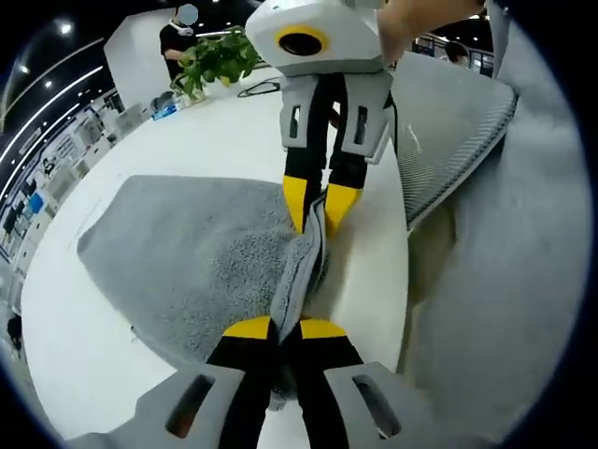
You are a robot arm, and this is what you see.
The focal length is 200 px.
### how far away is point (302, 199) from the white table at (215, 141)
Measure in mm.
265

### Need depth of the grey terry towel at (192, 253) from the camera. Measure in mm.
158

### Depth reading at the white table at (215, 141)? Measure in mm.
322

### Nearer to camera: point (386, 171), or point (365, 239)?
point (365, 239)

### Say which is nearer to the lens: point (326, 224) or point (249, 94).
point (326, 224)

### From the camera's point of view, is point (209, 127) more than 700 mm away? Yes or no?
no

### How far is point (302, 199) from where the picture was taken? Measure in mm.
153

